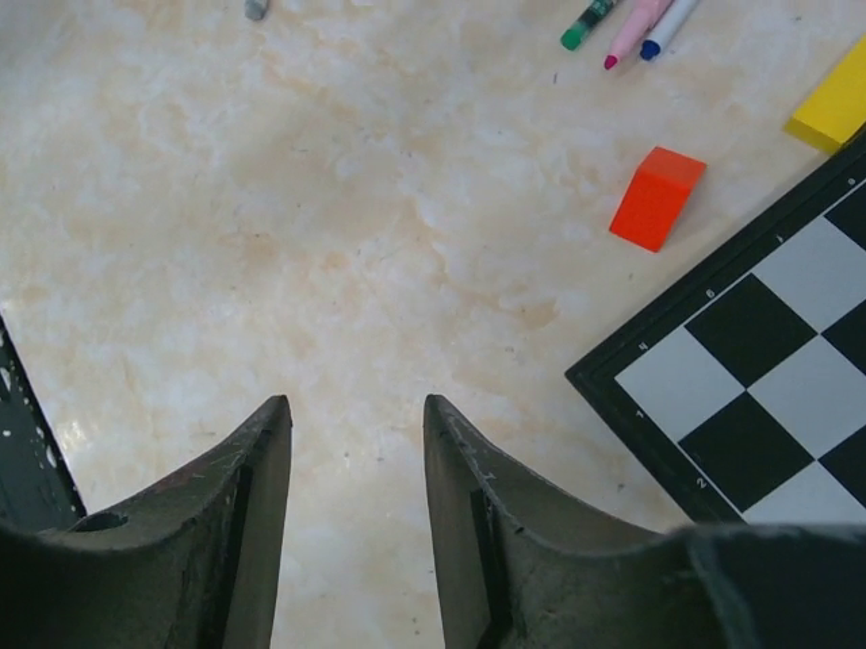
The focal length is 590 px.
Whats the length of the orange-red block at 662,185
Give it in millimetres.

46 mm.

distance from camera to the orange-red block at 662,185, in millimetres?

259 mm.

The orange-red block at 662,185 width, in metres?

0.025 m.

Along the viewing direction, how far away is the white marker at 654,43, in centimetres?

28.4 cm.

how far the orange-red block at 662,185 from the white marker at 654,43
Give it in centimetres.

8.1 cm.

